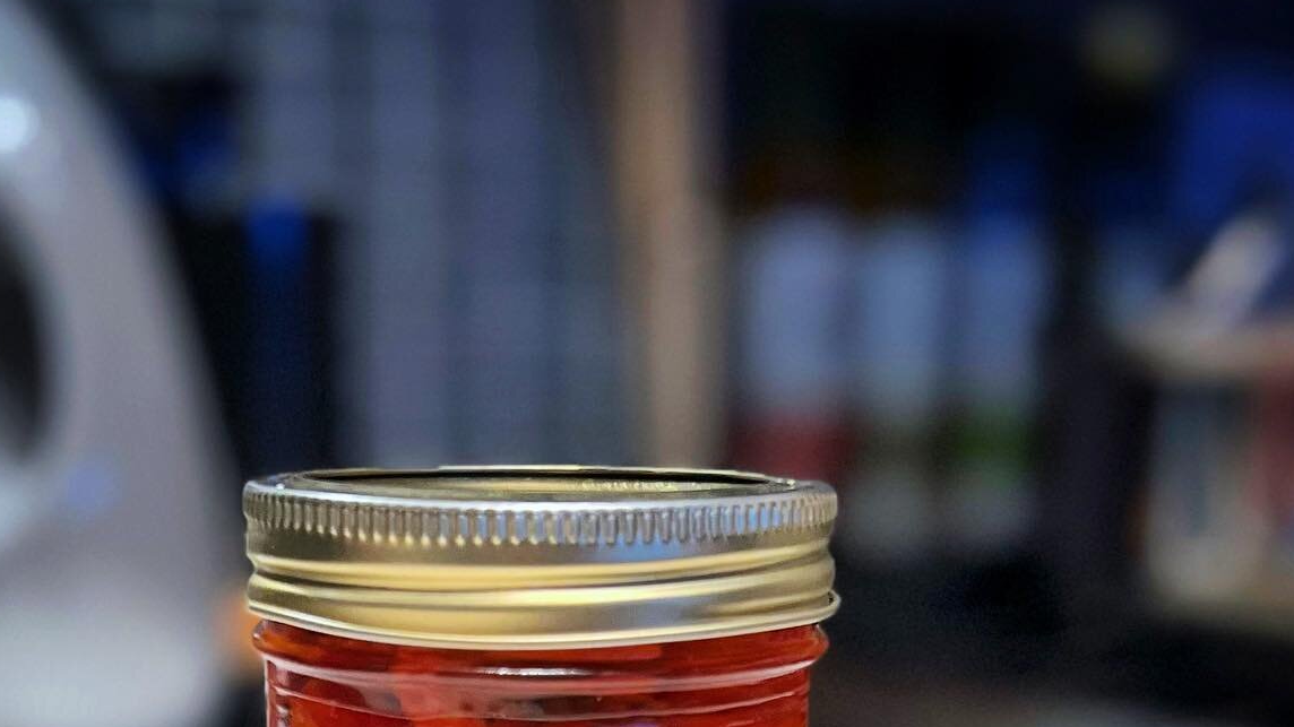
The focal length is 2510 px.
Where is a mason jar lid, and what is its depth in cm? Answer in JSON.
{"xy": [537, 554], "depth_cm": 29.9}
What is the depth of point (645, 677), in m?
0.306
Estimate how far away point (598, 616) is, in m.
0.301
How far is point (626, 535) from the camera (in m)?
0.299
